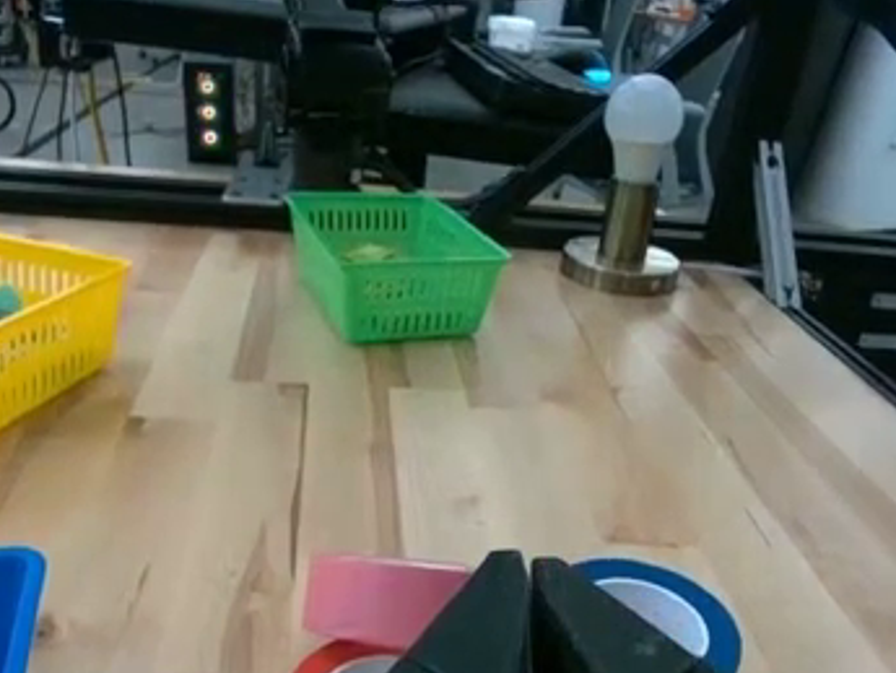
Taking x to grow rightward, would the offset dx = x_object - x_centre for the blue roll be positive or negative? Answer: Positive.
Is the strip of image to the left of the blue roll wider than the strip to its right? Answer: Yes.
